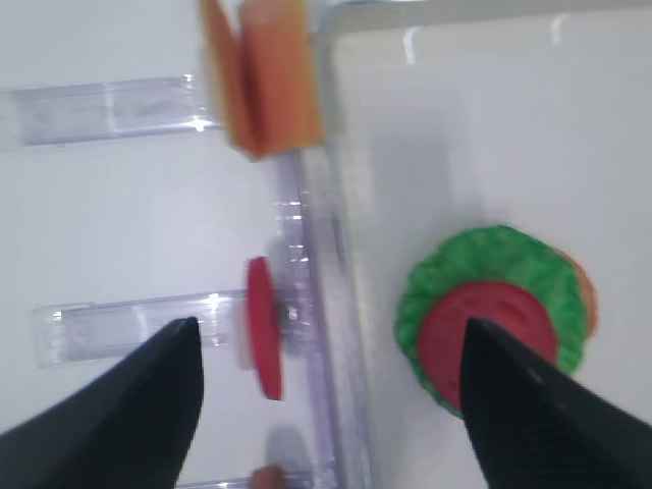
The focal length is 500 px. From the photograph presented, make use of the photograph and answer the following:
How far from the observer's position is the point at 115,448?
0.077 metres

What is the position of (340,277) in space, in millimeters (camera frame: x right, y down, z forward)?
(9, 37, 329)

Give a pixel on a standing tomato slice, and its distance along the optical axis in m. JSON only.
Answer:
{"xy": [264, 342], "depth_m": 0.249}

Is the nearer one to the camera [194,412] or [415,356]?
[194,412]

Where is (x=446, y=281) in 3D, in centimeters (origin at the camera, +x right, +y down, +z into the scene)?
(7.4, 3.7, 30.9)

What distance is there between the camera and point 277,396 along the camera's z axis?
269 mm

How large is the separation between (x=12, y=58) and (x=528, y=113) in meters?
0.325

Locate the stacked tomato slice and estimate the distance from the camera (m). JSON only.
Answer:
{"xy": [495, 304], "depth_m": 0.303}

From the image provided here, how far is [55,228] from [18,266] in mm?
33

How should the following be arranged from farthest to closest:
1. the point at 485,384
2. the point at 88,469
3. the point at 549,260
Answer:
the point at 549,260, the point at 485,384, the point at 88,469

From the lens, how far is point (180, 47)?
31.4 centimetres

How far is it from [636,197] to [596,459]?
31.5 centimetres

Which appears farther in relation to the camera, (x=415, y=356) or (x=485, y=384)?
(x=415, y=356)

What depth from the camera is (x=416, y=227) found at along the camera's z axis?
328 millimetres

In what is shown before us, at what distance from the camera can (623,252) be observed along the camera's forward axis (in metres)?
0.330

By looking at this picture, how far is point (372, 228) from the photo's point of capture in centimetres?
32.8

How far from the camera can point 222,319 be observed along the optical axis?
32.8 cm

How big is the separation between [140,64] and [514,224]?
0.853 feet

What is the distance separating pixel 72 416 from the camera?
0.077 m
